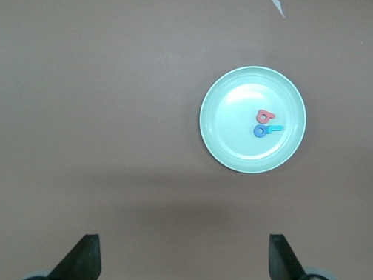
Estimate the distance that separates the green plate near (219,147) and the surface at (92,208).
roughly 27.3 cm
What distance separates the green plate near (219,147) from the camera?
Maybe 54.4 cm.
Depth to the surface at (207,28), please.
Looks like 53.4 cm.
